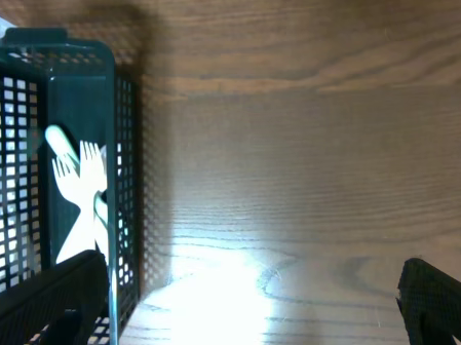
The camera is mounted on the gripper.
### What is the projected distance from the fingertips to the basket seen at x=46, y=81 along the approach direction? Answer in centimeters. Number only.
29.1

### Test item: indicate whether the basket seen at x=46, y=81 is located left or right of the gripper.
left

